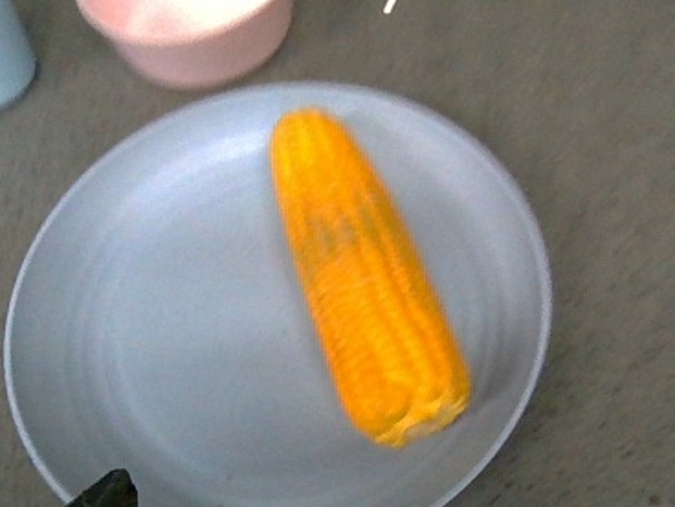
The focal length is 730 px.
How much distance separates the camera from the spot at (655, 300)? Report lengths in cm.
31.1
the depth at the spot at (331, 397)? Report lengths in cm.
29.7
I need to know if the spot at (369, 478) is closer than 20 cm to the camera. (yes/no)
No.
Guess how far the spot at (233, 377) is from the lens. Report lengths in cm.
30.9
The spot at (96, 195) is how far from the spot at (331, 397)? Report lengths in cm.
14.7
the depth at the spot at (96, 195)? Report lengths in cm.
34.7
Tell me the distance between the spot at (369, 478) and the spot at (655, 300). Report lengths in cm.
14.7
